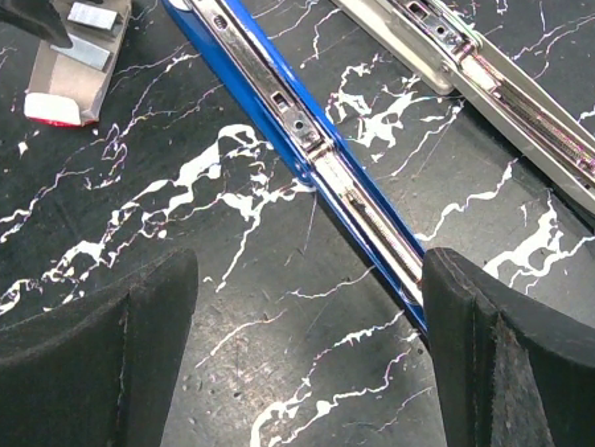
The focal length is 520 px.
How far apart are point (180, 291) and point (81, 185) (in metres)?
0.186

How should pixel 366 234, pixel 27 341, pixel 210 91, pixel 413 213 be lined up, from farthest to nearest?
pixel 210 91 → pixel 413 213 → pixel 366 234 → pixel 27 341

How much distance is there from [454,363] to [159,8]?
273mm

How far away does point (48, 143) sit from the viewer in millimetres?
303

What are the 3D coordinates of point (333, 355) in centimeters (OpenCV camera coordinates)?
(1.9, 6.6, 26.5)

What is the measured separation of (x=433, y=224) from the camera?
26.7cm

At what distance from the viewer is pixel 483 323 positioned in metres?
0.096

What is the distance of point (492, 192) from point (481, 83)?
5.6 cm

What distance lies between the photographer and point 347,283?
0.269 meters

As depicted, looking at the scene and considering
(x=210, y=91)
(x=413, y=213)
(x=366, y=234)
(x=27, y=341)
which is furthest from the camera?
(x=210, y=91)

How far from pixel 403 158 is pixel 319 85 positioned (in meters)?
0.063

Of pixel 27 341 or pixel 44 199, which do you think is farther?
pixel 44 199

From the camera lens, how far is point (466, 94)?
0.858ft

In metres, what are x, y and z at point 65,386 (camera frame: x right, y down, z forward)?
(-0.034, 0.024, 0.079)

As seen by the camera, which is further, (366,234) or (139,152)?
(139,152)

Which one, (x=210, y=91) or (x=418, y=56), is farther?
(x=210, y=91)

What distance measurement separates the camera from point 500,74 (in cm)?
25.5

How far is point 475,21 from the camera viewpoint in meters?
0.280

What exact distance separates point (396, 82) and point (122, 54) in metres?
0.159

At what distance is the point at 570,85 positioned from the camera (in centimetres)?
26.8

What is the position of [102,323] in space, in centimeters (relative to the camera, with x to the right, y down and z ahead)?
(-3.3, 1.7, 9.2)

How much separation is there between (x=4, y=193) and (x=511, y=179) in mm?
278

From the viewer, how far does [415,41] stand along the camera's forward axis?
266 millimetres
